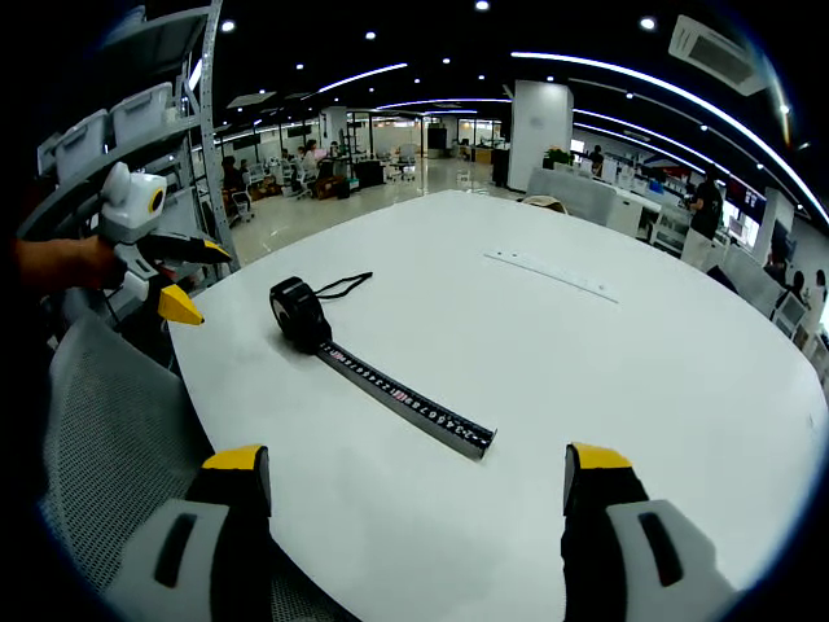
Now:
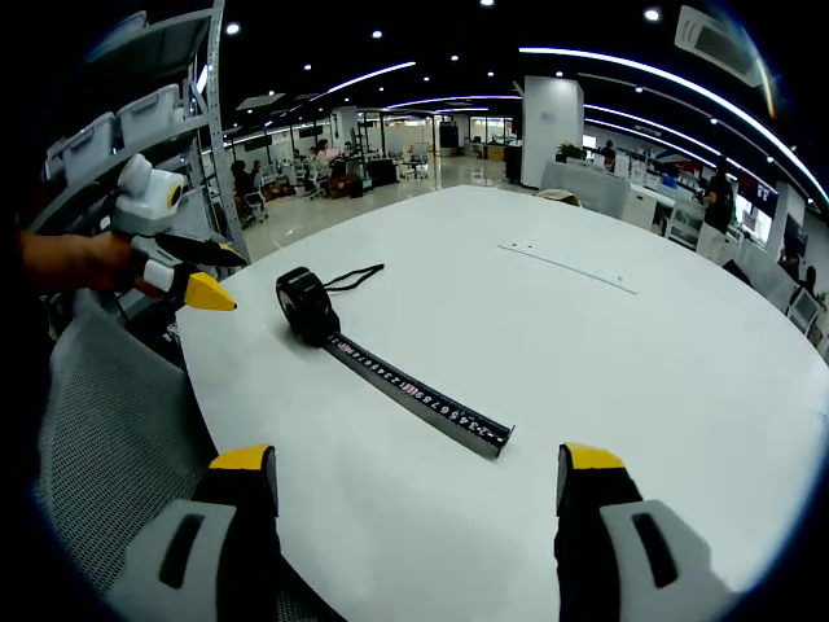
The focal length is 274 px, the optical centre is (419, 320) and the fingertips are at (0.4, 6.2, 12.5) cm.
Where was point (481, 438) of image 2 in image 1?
[466, 441]
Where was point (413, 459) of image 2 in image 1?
[403, 460]
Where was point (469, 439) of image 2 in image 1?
[455, 442]
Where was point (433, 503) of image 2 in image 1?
[422, 501]
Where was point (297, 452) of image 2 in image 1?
[292, 456]
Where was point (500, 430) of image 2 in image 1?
[483, 433]
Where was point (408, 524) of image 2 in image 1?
[399, 521]
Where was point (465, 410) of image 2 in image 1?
[451, 414]
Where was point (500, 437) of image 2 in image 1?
[484, 439]
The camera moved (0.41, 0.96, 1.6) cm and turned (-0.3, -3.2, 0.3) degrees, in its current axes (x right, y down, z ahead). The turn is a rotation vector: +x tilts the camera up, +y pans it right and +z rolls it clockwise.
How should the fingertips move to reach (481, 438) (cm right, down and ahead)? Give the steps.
Same point in image 1: (466, 441)
Lens distortion: small
Without the rotation = (466, 441) rotated by (0.3, 3.2, -0.3) degrees = (482, 440)
Parallax in y = 440 - 438 = 2 px, too small to triangulate
Depth by eye ~ 20.4 cm
Right of the camera ~ 5.0 cm
Down from the camera ~ 9.6 cm
From the fingertips = (right, down, depth) - fingertips = (5.0, 9.6, 20.4) - (0.4, 6.2, 12.5) = (4.6, 3.4, 7.9) cm
If I closed now, would that point be between the fingertips? no
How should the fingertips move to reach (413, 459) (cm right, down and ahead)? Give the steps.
Same point in image 1: (403, 460)
Lens distortion: small
Without the rotation = (403, 460) rotated by (0.3, 3.2, -0.3) degrees = (419, 458)
Parallax in x = 419 - 413 = 6 px, too small to triangulate
Depth by eye ~ 20.6 cm
Right of the camera ~ -0.4 cm
Down from the camera ~ 11.5 cm
From the fingertips = (right, down, depth) - fingertips = (-0.4, 11.5, 20.6) - (0.4, 6.2, 12.5) = (-0.8, 5.3, 8.1) cm
If I closed now, would that point be between the fingertips? no
